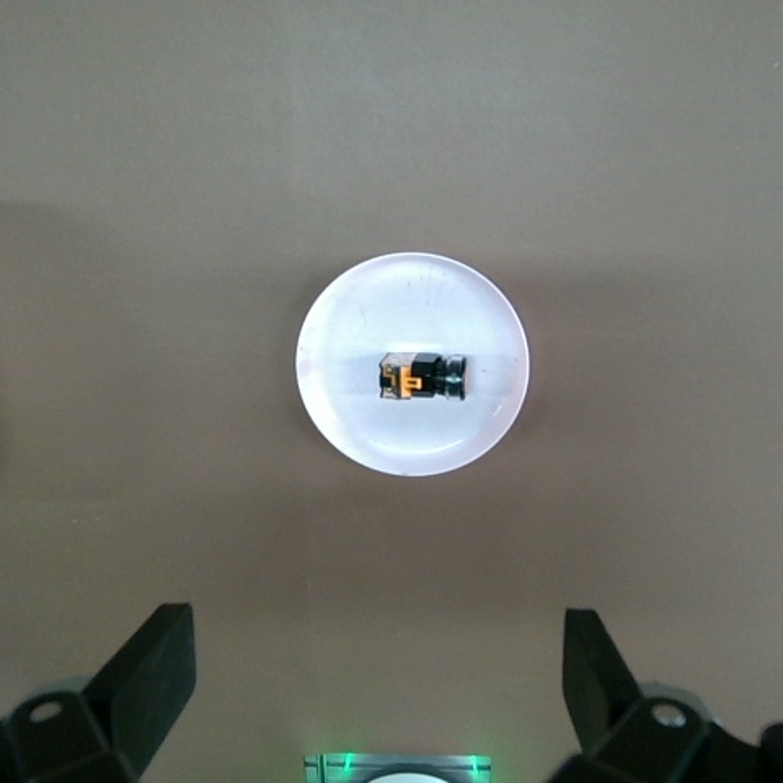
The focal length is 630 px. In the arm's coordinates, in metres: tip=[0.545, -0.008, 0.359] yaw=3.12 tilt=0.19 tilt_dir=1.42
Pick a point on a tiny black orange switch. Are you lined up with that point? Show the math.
Tiny black orange switch: at (423, 376)
Spot straight below the gripper: (419, 334)
Offset right in the image ≈ 0.005 m
Offset up in the image ≈ -0.024 m
Image right, in the arm's axes = (cos(yaw), sin(yaw)) = (cos(3.12), sin(3.12)) = (-1.000, 0.022)
Image up, in the arm's axes = (-sin(yaw), cos(yaw)) = (-0.022, -1.000)
Move = offset right × image right + offset up × image up = 0.005 × (-1.000, 0.022) + (-0.024) × (-0.022, -1.000) = (-0.004, 0.024) m
Goal = tip + move = (0.545, -0.008) + (-0.004, 0.024) = (0.541, 0.016) m
Distance to move = √((-0.004)² + 0.024²) = 0.024 m
Lined up (within 0.02 m)? 0.024 ≥ 0.02, so no
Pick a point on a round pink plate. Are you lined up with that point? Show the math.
Round pink plate: at (331, 406)
Spot straight below the gripper: (419, 334)
Offset right in the image ≈ -0.073 m
Offset up in the image ≈ -0.061 m
Image right, in the arm's axes = (cos(yaw), sin(yaw)) = (cos(3.12), sin(3.12)) = (-1.000, 0.022)
Image up, in the arm's axes = (-sin(yaw), cos(yaw)) = (-0.022, -1.000)
Move = offset right × image right + offset up × image up = -0.073 × (-1.000, 0.022) + (-0.061) × (-0.022, -1.000) = (0.074, 0.059) m
Goal = tip + move = (0.545, -0.008) + (0.074, 0.059) = (0.619, 0.051) m
Distance to move = √(0.074² + 0.059²) = 0.095 m
Lined up (within 0.02 m)? 0.095 ≥ 0.02, so no
